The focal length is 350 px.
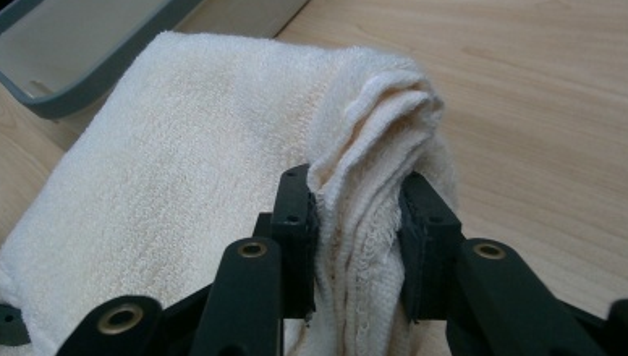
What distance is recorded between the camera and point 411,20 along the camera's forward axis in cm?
27.3

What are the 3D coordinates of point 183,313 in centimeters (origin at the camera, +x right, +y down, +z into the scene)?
(-2.5, 2.6, 6.7)

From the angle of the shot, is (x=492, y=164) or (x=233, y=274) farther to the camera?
(x=492, y=164)

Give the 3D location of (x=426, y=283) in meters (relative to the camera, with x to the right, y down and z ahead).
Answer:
(0.025, 0.023, 0.078)

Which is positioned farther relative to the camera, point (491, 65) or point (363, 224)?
point (491, 65)

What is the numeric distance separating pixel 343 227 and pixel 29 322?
5.17 inches

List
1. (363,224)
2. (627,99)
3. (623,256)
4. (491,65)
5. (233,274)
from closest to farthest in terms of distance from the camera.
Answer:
1. (233,274)
2. (363,224)
3. (623,256)
4. (627,99)
5. (491,65)

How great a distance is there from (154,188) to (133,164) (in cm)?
1.8

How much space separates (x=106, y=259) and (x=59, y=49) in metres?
0.307

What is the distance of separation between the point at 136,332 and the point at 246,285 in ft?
0.059

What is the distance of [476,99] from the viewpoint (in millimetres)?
218

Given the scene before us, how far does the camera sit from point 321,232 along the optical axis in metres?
0.087

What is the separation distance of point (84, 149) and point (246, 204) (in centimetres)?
9.5

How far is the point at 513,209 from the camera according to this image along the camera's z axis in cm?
17.8

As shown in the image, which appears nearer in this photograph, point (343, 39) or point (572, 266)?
point (572, 266)

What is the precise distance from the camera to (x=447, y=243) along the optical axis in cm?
7.4

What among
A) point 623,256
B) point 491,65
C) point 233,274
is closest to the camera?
point 233,274

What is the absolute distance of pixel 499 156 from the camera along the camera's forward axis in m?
0.195

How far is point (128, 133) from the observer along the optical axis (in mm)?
159

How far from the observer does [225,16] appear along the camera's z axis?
0.846 feet

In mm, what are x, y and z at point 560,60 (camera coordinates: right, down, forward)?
(154, -73, 214)

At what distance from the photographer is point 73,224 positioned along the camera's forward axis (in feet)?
0.480

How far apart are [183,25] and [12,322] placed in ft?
0.616
